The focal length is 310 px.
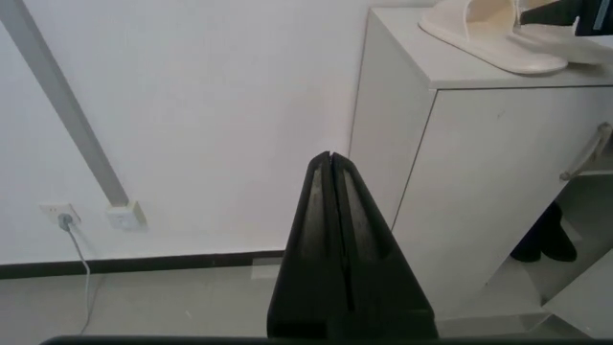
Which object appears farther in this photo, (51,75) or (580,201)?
(580,201)

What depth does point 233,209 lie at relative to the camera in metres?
0.694

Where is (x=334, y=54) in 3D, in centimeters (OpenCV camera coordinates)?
(4.9, -19.5, 49.4)

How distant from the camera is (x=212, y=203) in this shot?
67.7 cm

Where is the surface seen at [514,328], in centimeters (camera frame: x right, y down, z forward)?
(51.7, 37.1, 75.1)

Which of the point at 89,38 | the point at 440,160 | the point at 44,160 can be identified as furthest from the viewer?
the point at 44,160

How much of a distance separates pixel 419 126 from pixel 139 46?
1.368 ft

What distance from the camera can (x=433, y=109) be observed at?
28.6 cm

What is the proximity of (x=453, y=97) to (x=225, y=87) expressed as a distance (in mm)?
362

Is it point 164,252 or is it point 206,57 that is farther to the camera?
point 164,252

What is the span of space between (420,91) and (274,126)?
32.2 cm

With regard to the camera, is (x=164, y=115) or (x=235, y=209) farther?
(x=235, y=209)

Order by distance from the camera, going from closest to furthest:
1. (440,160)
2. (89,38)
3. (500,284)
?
1. (440,160)
2. (89,38)
3. (500,284)

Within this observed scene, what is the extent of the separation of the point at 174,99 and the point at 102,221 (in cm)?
36.2

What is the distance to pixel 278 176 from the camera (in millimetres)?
645

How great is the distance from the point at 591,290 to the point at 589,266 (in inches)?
2.12

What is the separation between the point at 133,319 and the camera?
0.731 metres

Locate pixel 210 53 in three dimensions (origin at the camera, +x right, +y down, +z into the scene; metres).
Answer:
(-0.144, -0.190, 0.478)

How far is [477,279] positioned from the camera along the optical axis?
0.544 m

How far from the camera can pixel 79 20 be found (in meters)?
0.432

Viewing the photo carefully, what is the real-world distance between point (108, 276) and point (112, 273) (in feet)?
0.034

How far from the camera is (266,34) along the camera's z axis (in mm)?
470

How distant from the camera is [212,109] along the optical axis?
53.7 centimetres
